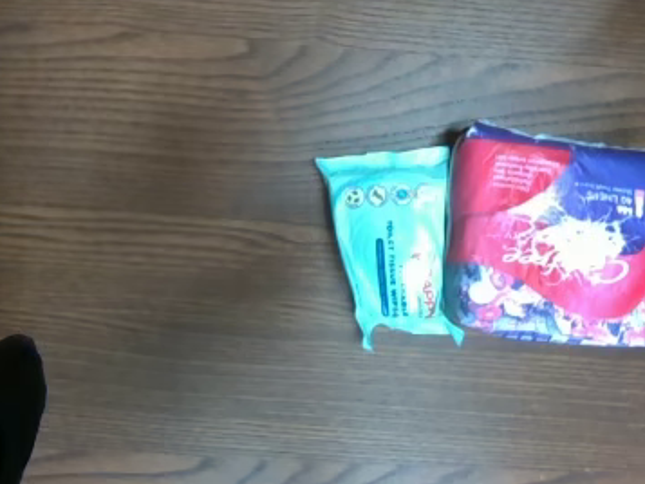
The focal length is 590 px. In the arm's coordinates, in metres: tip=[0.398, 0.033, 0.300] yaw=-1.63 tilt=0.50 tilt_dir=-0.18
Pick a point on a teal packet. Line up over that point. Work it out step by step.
Teal packet: at (387, 185)
Spot straight below the gripper: (309, 228)
Offset right in the image ≈ 0.049 m
Offset up in the image ≈ 0.030 m
Image right, in the arm's axes = (cos(yaw), sin(yaw)) = (cos(-1.63), sin(-1.63)) = (-0.059, -0.998)
Image up, in the arm's axes = (-sin(yaw), cos(yaw)) = (0.998, -0.059)
Move = offset right × image right + offset up × image up = 0.049 × (-0.059, -0.998) + 0.030 × (0.998, -0.059) = (0.027, -0.051) m
Target = tip + move = (0.398, 0.033) + (0.027, -0.051) = (0.425, -0.018) m
Distance to move = √(0.027² + (-0.051)²) = 0.058 m
Already lined up (within 0.02 m)? 0.058 ≥ 0.02, so no
